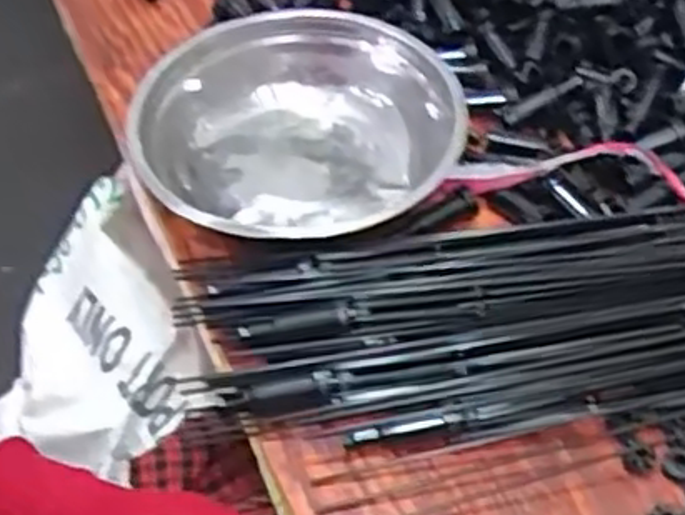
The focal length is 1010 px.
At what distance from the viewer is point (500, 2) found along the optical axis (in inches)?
31.89

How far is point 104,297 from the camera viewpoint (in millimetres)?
1115

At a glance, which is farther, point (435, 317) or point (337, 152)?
point (337, 152)

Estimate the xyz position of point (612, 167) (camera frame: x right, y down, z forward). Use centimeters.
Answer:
(19.1, -6.4, 71.0)

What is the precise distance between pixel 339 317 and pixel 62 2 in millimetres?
481

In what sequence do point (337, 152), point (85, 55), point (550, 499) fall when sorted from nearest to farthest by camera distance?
point (550, 499)
point (337, 152)
point (85, 55)

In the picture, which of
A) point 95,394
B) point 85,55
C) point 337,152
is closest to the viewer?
point 337,152

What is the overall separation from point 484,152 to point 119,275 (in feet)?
1.698

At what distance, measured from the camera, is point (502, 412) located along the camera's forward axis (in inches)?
23.28

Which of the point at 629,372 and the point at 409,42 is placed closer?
the point at 629,372

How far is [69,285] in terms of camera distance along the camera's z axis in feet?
3.760

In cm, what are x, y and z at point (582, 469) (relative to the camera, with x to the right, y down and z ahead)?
(13.8, 12.1, 57.9)

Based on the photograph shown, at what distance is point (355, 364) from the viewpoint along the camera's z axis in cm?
60.6

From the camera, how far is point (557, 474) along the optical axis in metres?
0.579

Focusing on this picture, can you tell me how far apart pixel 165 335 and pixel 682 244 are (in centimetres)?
60.8

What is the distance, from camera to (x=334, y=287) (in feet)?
2.032

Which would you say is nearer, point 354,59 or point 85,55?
point 354,59

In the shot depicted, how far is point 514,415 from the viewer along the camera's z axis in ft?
1.942

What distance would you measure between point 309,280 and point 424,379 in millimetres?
92

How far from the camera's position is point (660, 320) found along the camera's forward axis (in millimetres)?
610

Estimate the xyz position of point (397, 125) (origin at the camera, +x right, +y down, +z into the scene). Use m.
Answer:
(0.041, -0.098, 0.755)

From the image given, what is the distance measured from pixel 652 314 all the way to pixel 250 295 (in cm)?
24.6

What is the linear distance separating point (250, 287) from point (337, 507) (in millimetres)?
144
